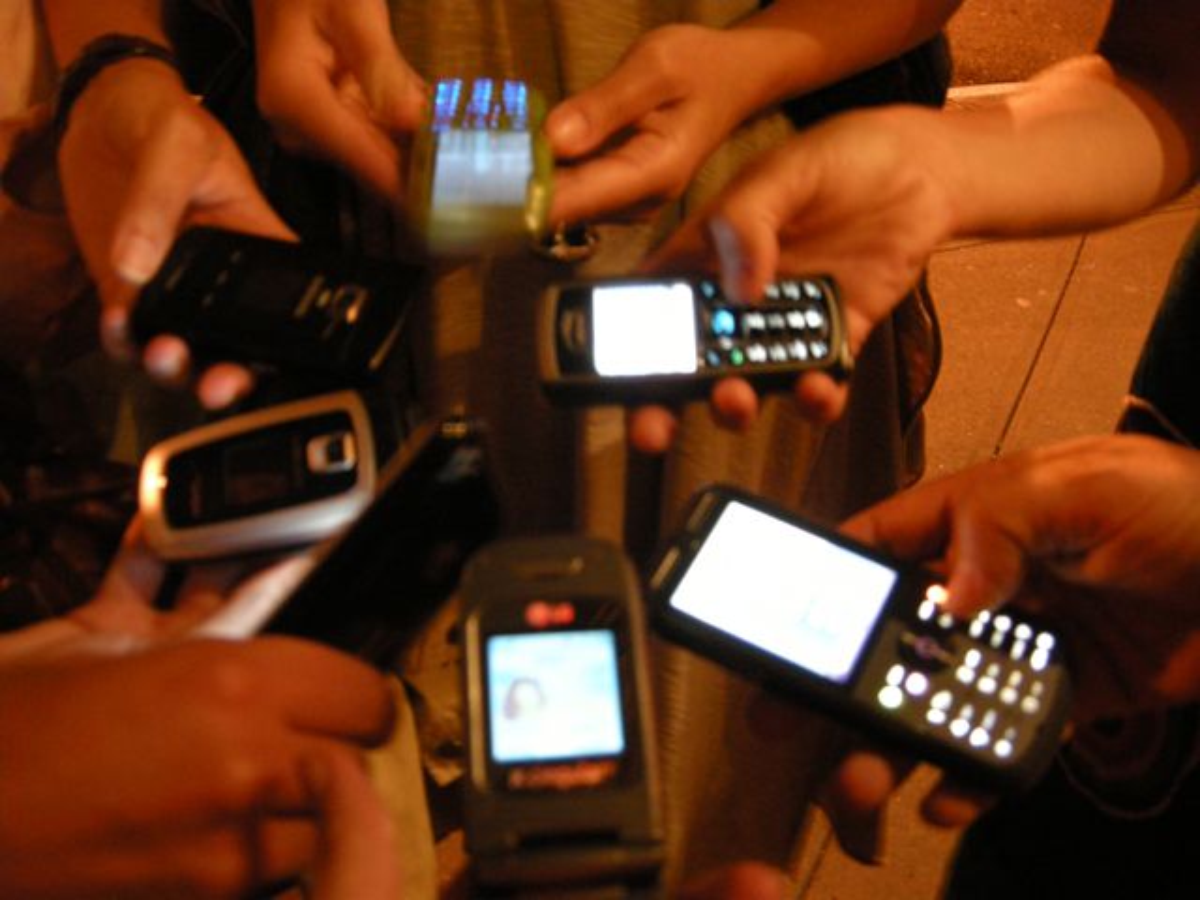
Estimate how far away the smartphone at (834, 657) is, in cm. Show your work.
Edges: (664, 551), (1063, 731)
True size across the line of sight ≈ 12.3 cm
Apparent size = √((1063 − 664)² + (731 − 551)²) = 438 px
Focal length ≈ 1210 px
Distance from the camera = focal length × true size / apparent size = 1210 × 12.3 / 438 = 34.0 cm
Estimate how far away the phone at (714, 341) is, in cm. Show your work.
Edges: (539, 343), (848, 343)
True size across the line of sight ≈ 11.1 cm
Apparent size = 848 − 539 = 309 px
Distance from the camera = focal length × true size / apparent size = 1210 × 11.1 / 309 = 43.5 cm
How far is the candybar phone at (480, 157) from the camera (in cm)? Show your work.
Edges: (480, 77), (480, 257)
True size across the line of sight ≈ 7.0 cm
Apparent size = 257 − 77 = 180 px
Distance from the camera = focal length × true size / apparent size = 1210 × 7.0 / 180 = 47.1 cm
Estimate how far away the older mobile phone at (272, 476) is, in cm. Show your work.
Edges: (137, 510), (378, 453)
True size across the line of sight ≈ 10.2 cm
Apparent size = √((378 − 137)² + (510 − 453)²) = 248 px
Distance from the camera = focal length × true size / apparent size = 1210 × 10.2 / 248 = 49.8 cm
